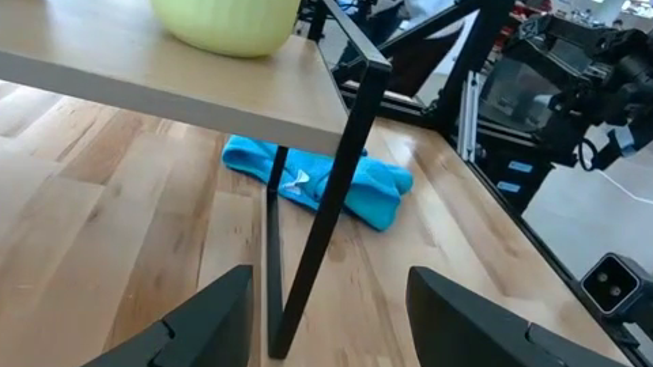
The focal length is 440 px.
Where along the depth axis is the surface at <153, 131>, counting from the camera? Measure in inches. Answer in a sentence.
Measured from the camera, the surface at <153, 131> is 17.8 in away.
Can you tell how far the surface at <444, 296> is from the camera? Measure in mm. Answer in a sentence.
The distance from the camera to the surface at <444, 296> is 88 mm.
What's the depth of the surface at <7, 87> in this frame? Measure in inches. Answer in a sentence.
Along the camera's viewing axis, the surface at <7, 87> is 17.0 in out.
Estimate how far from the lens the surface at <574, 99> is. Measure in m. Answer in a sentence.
Relative to the camera, the surface at <574, 99> sits at a depth of 0.827 m.
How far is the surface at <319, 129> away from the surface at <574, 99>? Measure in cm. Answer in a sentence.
The estimated distance from the surface at <574, 99> to the surface at <319, 129> is 78.7 cm.
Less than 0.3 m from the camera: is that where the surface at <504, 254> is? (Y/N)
N
